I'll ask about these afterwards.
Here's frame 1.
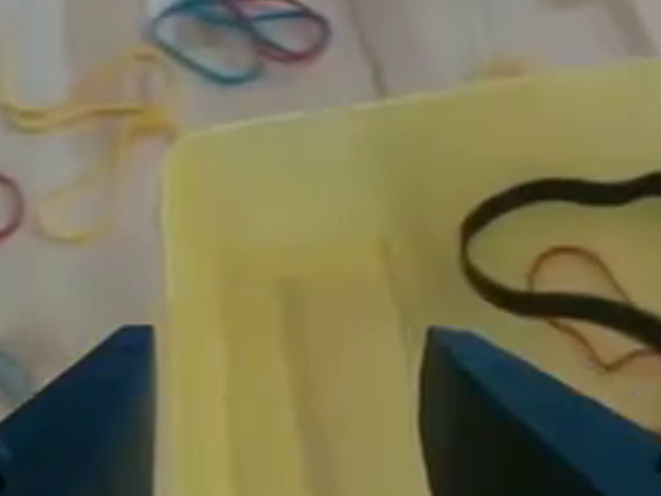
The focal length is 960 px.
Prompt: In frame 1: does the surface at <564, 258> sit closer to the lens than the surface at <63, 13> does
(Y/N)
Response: Y.

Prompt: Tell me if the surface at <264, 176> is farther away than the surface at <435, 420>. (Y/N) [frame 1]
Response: Y.

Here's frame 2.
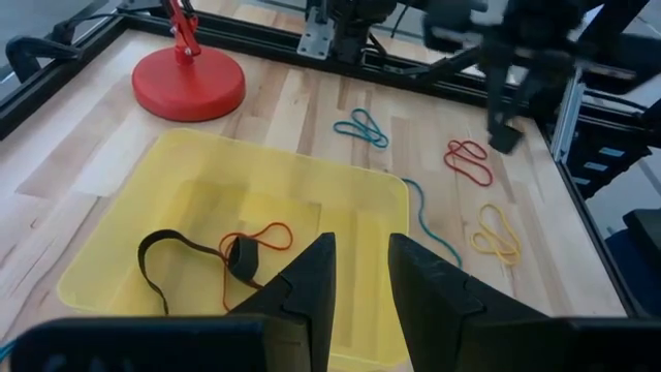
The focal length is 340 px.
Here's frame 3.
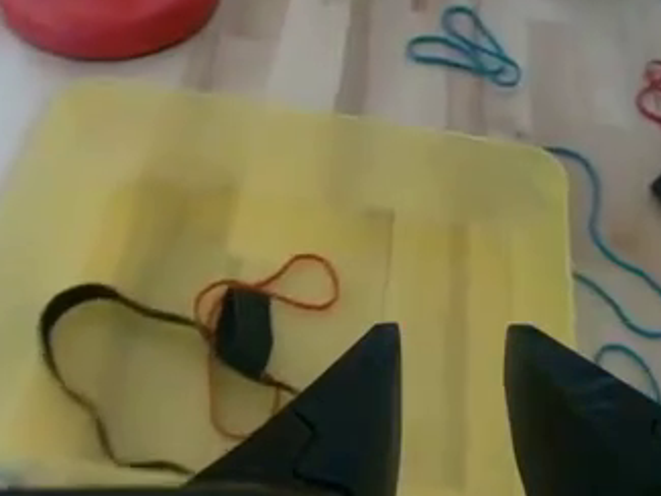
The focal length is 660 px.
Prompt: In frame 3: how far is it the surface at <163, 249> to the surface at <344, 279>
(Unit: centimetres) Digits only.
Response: 9.8

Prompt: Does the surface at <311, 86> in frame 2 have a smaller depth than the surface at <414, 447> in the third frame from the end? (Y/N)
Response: N.

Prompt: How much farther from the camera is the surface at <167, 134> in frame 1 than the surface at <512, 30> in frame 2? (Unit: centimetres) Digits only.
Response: 14.0

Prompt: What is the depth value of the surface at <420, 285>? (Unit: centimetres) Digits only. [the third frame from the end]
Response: 37.5

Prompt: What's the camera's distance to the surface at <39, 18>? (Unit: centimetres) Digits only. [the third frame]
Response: 42.1

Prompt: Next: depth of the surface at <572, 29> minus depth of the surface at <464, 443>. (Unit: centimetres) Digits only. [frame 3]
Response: 17.2

